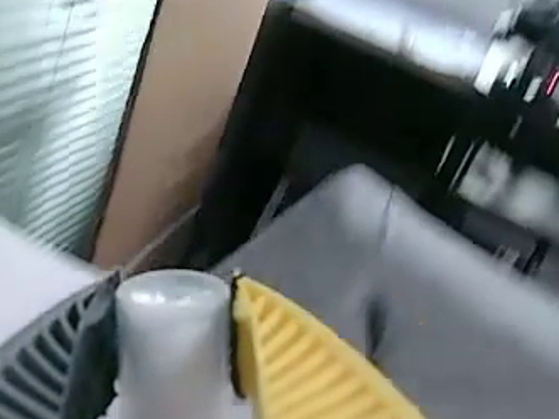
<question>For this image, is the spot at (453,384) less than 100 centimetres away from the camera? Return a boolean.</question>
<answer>True</answer>
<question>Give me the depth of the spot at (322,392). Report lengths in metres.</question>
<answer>About 0.101 metres</answer>
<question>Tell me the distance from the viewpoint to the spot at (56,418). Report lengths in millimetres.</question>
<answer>About 91 millimetres</answer>
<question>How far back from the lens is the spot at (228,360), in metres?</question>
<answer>About 0.123 metres</answer>
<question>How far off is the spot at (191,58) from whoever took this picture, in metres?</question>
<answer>About 1.160 metres</answer>
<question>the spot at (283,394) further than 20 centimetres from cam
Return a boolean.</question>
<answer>False</answer>
